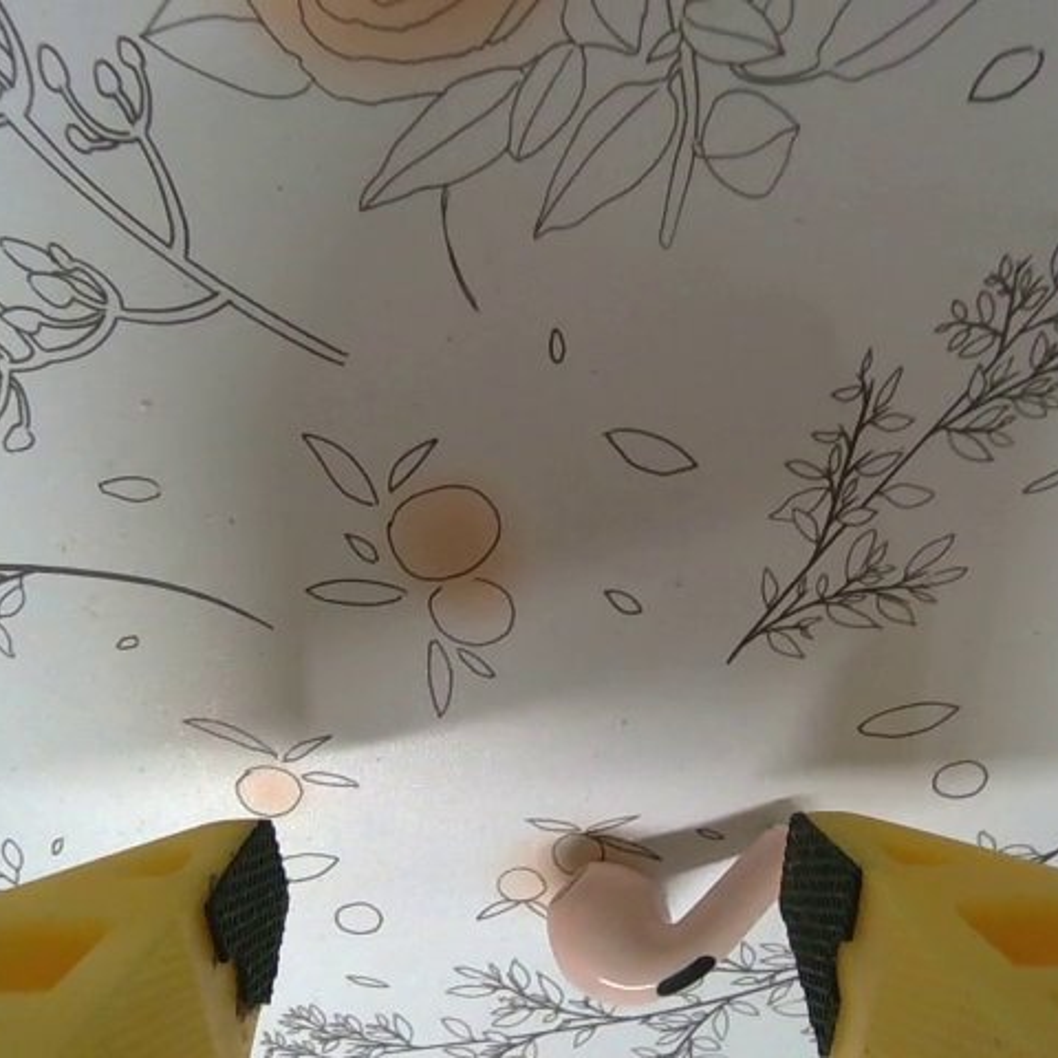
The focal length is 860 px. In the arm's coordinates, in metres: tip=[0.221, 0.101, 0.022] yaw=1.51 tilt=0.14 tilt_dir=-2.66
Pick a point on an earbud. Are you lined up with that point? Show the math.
Earbud: at (618, 946)
Where the gripper would land: (541, 780)
Offset right in the image ≈ 0.009 m
Offset up in the image ≈ -0.017 m
Image right, in the arm's axes = (cos(yaw), sin(yaw)) = (cos(1.51), sin(1.51)) = (0.061, 0.998)
Image up, in the arm's axes = (-sin(yaw), cos(yaw)) = (-0.998, 0.061)
Move = offset right × image right + offset up × image up = 0.009 × (0.061, 0.998) + (-0.017) × (-0.998, 0.061) = (0.018, 0.008) m
Goal = tip + move = (0.221, 0.101) + (0.018, 0.008) = (0.239, 0.109) m
Distance to move = √(0.018² + 0.008²) = 0.01970 m
Lined up (within 0.02 m)? 0.01970 < 0.02, so yes
